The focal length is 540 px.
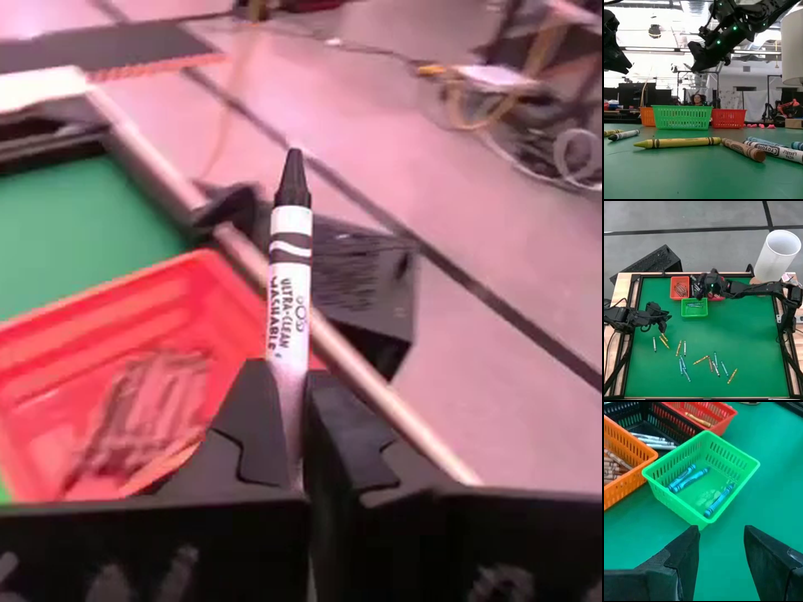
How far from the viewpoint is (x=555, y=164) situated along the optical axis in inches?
98.17

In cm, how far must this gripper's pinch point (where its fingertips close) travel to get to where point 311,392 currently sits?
1.7

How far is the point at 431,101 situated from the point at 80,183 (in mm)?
2741

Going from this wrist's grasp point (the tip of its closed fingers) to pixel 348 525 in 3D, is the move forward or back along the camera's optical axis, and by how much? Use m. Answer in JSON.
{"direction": "back", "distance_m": 0.043}

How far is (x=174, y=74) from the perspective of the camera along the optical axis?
2.523 meters

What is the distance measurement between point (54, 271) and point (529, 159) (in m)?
2.594

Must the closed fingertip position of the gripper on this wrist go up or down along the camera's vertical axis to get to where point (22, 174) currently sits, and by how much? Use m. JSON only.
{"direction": "up", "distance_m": 0.125}

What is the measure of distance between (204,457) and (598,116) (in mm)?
2932

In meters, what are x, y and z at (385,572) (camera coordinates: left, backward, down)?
(-0.008, -0.056, 0.027)

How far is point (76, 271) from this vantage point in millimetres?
371

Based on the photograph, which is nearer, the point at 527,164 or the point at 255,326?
the point at 255,326

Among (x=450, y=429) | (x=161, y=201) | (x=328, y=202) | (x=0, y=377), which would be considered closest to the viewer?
(x=0, y=377)

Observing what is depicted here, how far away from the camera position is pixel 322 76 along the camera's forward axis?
2.870m

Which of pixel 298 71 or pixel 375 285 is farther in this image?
pixel 298 71

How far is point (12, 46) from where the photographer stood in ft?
7.397

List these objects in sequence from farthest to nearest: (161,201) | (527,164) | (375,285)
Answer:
1. (527,164)
2. (375,285)
3. (161,201)

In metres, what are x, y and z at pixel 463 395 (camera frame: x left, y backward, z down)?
(-0.424, -1.488, 0.250)

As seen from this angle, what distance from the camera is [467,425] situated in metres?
1.415

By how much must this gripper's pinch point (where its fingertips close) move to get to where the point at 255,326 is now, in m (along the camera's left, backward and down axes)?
(0.025, -0.202, -0.004)

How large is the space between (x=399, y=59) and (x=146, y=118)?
1.699 m

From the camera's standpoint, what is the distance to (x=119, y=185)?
1.473ft

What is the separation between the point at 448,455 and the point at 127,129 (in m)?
0.380

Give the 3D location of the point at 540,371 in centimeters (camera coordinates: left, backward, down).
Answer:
(-66.5, -160.3, 20.0)

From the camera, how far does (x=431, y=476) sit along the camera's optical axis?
66 millimetres

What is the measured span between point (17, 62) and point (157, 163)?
218.4 centimetres

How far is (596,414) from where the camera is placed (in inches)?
59.94

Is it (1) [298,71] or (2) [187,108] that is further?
(1) [298,71]
